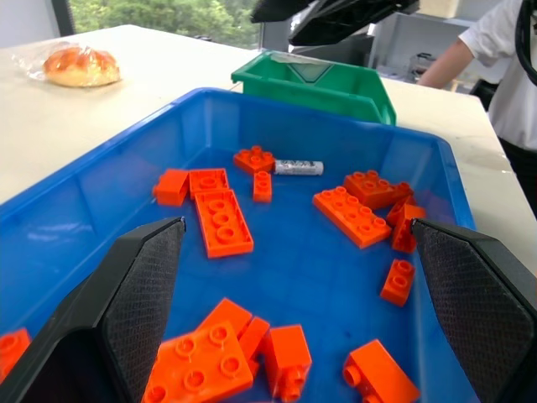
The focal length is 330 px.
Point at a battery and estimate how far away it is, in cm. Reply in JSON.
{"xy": [298, 168], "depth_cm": 29.5}
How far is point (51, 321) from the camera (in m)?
0.057
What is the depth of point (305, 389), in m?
0.152
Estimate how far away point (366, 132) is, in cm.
28.3
